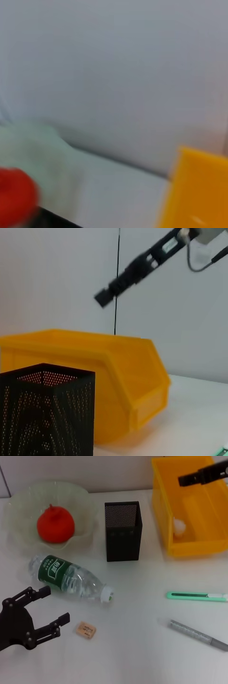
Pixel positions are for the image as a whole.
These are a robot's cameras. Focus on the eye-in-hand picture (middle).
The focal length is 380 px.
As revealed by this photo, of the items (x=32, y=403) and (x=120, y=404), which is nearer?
(x=32, y=403)

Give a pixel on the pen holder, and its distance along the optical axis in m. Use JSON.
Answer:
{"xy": [44, 425], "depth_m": 0.343}

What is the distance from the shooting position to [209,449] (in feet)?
1.61

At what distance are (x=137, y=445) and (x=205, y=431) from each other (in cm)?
11.5

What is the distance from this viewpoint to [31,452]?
13.92 inches

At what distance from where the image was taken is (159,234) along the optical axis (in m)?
0.86

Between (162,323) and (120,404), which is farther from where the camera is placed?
(162,323)

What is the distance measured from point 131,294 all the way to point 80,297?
159 millimetres

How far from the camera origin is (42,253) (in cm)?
67.4

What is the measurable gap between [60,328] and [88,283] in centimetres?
13.0

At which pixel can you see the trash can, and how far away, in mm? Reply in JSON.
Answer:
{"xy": [113, 379], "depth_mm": 449}

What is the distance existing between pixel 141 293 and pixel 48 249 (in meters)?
0.28

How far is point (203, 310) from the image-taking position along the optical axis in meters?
0.84

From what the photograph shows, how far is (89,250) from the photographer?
0.80m

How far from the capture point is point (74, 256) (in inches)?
29.87

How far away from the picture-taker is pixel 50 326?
0.72 meters

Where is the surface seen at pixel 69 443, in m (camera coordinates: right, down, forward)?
(-0.042, 0.096, 0.365)

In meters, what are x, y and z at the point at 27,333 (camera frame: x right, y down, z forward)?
(-0.133, -0.012, 0.581)

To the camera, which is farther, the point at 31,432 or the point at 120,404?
the point at 120,404
